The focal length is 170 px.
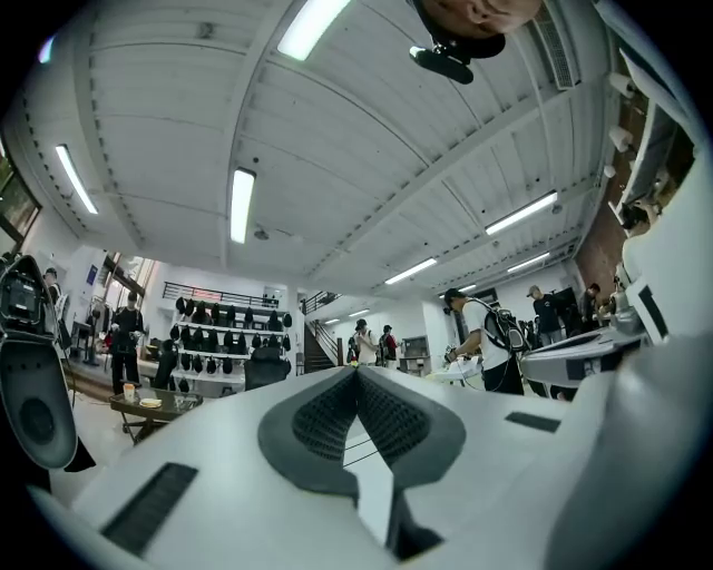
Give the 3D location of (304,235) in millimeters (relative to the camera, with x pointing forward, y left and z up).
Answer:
(2663, 830, 821)

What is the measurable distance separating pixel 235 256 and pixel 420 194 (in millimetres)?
3466

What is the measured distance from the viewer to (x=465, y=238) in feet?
9.679

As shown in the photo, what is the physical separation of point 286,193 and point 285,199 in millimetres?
114

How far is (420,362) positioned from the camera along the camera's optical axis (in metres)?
4.315

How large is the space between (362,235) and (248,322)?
2.373 meters

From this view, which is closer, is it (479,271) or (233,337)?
(233,337)

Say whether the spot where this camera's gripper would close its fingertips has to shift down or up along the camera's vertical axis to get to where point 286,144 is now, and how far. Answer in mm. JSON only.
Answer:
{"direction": "up", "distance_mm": 1428}

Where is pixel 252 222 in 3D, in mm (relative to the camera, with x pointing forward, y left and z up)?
(2212, 1537, 945)

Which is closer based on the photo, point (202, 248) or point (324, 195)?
point (324, 195)

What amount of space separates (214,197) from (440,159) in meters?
2.778

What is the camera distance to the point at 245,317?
2.523 m

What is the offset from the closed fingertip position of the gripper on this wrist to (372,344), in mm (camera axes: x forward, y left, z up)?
(2756, -306, -1005)

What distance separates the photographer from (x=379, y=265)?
151.93 inches

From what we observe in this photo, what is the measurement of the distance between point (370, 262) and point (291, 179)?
2375mm

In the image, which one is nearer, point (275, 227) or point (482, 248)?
point (275, 227)

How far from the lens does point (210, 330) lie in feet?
6.916

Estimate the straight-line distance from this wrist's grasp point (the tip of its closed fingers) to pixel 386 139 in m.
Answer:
1.950

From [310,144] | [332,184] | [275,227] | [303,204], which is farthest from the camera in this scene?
[275,227]

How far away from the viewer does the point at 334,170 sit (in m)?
1.649

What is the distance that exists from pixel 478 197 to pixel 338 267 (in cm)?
300.1

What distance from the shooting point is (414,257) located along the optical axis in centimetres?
361.0

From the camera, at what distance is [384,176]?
5.745 feet

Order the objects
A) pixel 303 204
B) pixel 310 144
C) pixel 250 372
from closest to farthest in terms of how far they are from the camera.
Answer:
pixel 310 144
pixel 250 372
pixel 303 204

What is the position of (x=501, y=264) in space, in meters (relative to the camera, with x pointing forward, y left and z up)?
(3.792, -4.092, 0.571)

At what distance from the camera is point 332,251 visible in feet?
10.362

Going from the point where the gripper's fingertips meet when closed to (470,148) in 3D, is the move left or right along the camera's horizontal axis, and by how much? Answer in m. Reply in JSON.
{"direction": "right", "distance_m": 1.150}
